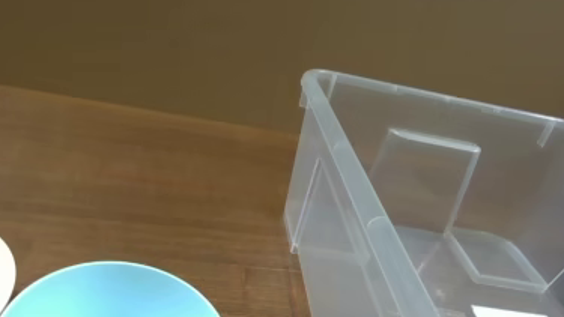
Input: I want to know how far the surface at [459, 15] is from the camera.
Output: 60.4 cm
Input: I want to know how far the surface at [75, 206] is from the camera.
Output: 39.0 cm
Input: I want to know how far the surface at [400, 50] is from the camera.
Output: 61.3 cm
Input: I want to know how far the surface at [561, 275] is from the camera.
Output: 45.6 cm
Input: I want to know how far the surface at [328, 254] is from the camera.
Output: 31.3 cm
